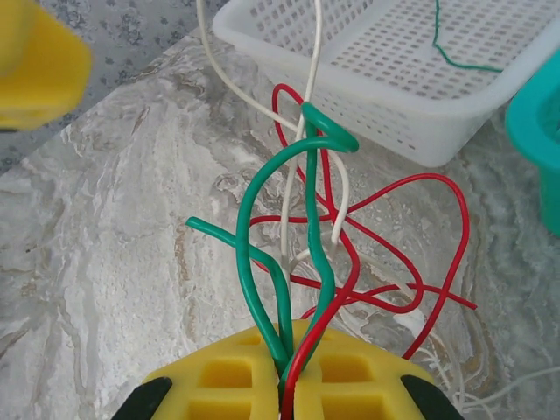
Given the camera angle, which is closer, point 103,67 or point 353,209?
point 353,209

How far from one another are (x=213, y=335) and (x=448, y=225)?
0.20 m

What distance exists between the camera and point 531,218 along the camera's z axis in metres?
0.24

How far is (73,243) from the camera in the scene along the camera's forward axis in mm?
368

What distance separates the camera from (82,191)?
1.353 feet

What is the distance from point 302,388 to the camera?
60 millimetres

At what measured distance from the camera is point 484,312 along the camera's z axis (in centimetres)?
21.8

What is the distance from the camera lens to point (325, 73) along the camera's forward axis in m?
0.22

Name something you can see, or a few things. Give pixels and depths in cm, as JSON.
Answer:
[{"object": "white basket", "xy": [394, 131], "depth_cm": 25.6}]

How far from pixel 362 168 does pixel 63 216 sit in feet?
1.13

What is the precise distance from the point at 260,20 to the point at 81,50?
29.8 centimetres

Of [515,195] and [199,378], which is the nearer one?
[199,378]

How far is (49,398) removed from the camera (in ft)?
0.91

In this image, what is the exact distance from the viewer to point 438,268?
0.790 ft

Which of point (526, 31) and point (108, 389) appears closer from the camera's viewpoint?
point (108, 389)

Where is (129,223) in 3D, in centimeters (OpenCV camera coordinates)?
(-15.9, 1.4, 35.7)

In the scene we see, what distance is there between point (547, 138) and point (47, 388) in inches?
15.27

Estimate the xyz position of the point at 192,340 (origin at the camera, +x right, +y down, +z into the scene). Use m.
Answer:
(-0.069, 0.103, 0.267)
